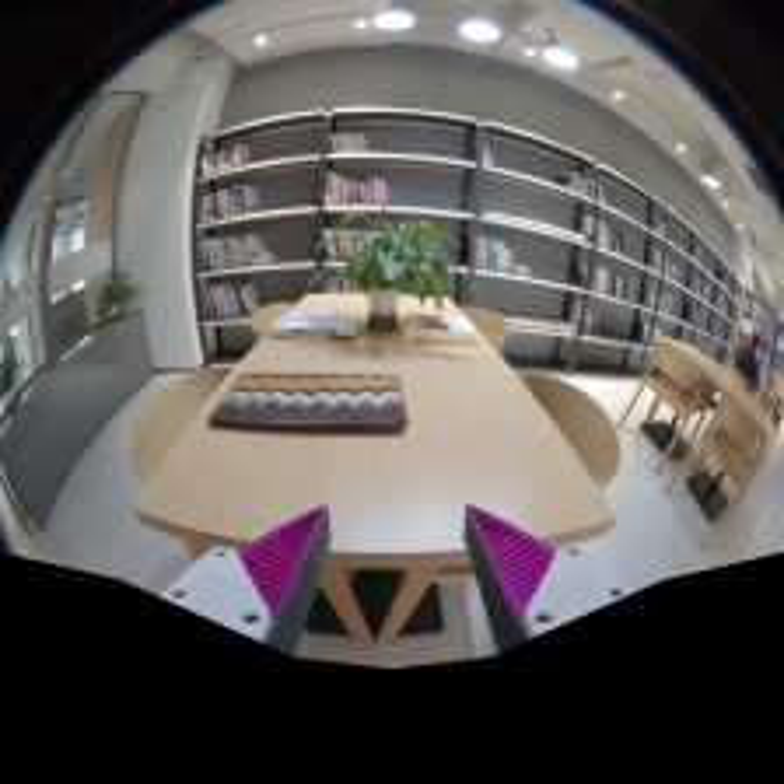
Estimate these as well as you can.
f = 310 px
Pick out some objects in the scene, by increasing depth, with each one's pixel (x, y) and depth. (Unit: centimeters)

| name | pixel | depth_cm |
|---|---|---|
| zigzag patterned folded cloth | [257, 400] | 52.6 |
| wooden chair | [162, 418] | 56.9 |
| wooden chair | [582, 421] | 63.6 |
| green potted plant | [386, 260] | 72.2 |
| book | [456, 330] | 85.6 |
| book | [295, 323] | 86.8 |
| wooden chair | [264, 316] | 120.3 |
| wooden chair | [495, 327] | 122.0 |
| black metal bookshelf | [614, 267] | 220.8 |

